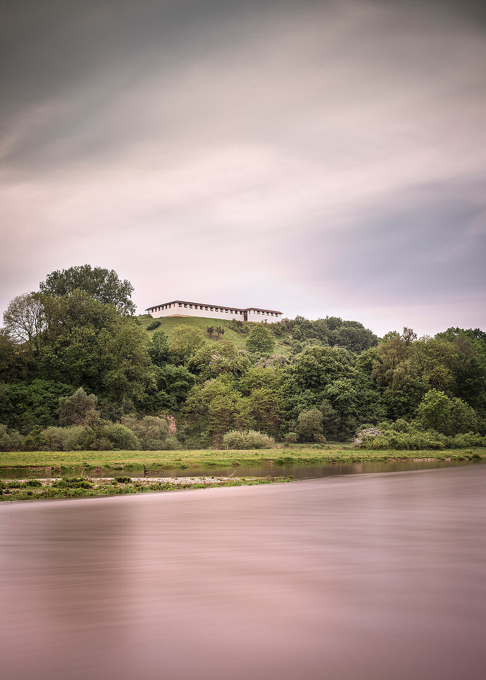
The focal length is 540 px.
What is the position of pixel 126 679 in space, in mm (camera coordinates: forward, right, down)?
(4328, -938, 2730)

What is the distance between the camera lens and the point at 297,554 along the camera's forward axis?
9.52 metres

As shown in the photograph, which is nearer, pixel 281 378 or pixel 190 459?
pixel 190 459

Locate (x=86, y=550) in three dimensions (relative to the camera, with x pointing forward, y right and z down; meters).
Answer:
(10.12, -2.95, 3.96)

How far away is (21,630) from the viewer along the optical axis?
5.50 meters

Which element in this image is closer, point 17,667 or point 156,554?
point 17,667

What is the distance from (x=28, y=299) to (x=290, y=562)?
232ft

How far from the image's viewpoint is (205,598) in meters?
6.64

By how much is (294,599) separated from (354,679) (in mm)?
2281

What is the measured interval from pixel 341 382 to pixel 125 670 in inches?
2891

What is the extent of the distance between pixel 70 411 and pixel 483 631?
60859 mm

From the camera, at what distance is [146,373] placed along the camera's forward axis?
7469 cm

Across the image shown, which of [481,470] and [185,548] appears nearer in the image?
[185,548]

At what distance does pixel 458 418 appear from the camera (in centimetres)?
7181

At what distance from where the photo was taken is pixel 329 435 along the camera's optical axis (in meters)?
72.4

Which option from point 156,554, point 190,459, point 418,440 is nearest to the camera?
point 156,554

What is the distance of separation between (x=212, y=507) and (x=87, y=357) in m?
55.7

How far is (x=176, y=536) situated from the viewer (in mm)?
11836

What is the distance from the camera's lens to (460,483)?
88.4ft

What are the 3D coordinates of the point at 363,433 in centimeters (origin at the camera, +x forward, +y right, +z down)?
(6681, 1494, 1156)

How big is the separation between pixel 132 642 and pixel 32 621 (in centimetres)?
142

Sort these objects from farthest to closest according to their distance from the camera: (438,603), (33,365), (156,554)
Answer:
1. (33,365)
2. (156,554)
3. (438,603)

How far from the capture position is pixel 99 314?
77.1m
